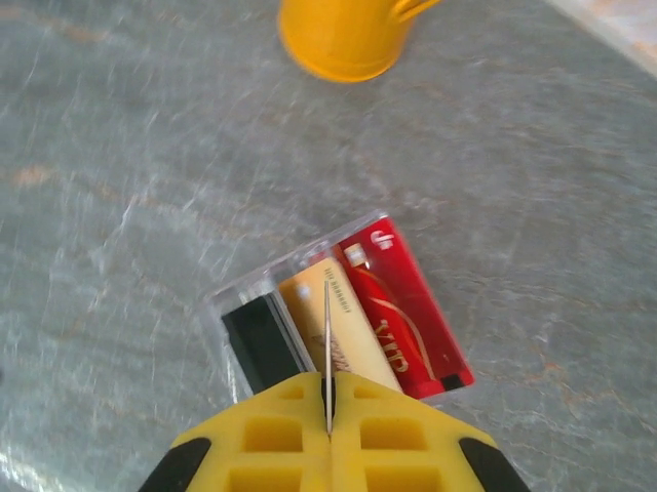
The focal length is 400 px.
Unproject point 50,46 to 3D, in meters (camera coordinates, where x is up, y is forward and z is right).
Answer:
(0.127, 0.258, -0.183)

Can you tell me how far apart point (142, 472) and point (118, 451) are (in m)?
0.018

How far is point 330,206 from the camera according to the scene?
270 millimetres

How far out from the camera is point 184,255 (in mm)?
250

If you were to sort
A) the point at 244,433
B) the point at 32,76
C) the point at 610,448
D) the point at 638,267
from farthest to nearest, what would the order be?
the point at 638,267 > the point at 610,448 > the point at 32,76 > the point at 244,433

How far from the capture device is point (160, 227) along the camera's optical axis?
25.0 cm

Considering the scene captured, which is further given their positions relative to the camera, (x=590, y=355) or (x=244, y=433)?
(x=590, y=355)

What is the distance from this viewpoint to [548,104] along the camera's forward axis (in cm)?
31.2

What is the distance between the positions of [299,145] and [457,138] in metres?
0.117

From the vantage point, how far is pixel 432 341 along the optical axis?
7.96 inches

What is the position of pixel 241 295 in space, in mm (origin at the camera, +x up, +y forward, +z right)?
(-33, 247, -56)

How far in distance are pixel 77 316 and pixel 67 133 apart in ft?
0.376

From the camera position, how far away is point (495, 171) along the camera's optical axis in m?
0.295

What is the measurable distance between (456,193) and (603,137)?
0.453 feet

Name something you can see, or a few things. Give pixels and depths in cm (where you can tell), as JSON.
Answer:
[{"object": "dark card", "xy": [258, 342], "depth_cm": 20.3}, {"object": "thin held card", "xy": [327, 328]}, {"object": "tan card", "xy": [349, 328], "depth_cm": 20.4}, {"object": "red card", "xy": [406, 318], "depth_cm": 20.6}]

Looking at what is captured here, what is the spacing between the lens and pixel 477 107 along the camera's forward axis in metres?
0.301

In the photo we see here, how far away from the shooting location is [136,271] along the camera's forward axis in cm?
24.4

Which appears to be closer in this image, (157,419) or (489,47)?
(157,419)
